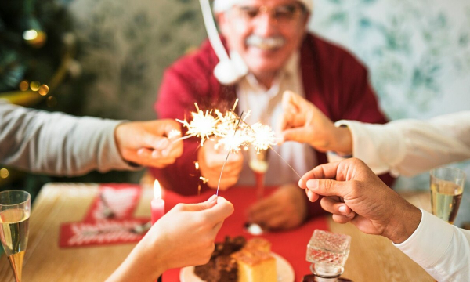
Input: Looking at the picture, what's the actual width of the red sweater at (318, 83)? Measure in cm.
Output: 46.3 cm
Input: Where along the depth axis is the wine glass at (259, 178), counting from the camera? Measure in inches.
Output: 47.1 in
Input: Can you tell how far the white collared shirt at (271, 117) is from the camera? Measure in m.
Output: 1.364 m
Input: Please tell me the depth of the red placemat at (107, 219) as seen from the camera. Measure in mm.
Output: 1151 mm
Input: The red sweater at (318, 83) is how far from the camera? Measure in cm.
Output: 142.9 cm
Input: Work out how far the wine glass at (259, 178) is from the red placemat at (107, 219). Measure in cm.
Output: 28.5 cm
